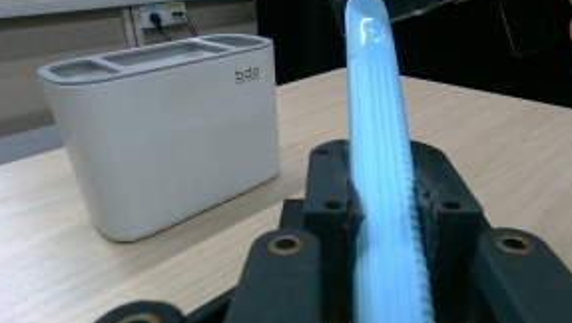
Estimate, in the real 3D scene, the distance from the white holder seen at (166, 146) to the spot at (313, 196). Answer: 224 mm.
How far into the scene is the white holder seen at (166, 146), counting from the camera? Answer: 290 mm.
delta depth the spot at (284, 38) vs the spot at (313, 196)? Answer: 1342 mm.
